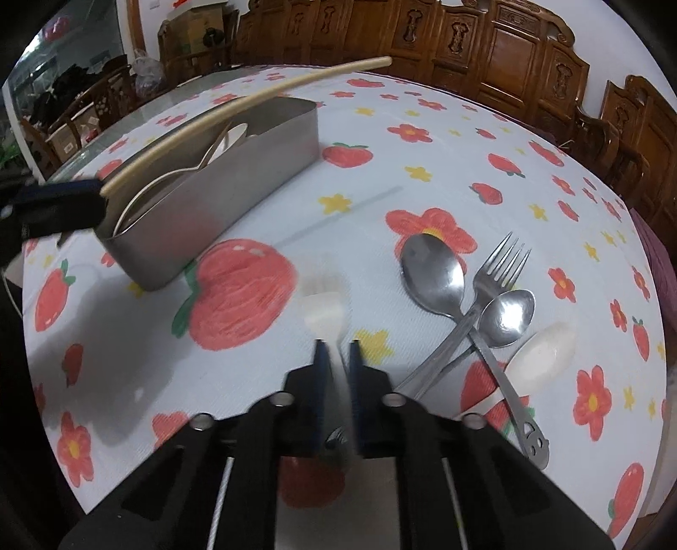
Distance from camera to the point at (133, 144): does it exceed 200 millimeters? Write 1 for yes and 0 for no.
1
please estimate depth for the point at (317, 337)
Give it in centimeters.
13.5
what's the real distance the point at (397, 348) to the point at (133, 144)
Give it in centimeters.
52.9
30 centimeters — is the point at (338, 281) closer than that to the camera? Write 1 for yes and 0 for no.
1
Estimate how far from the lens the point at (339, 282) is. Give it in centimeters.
15.4
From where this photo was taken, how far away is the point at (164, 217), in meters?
0.124
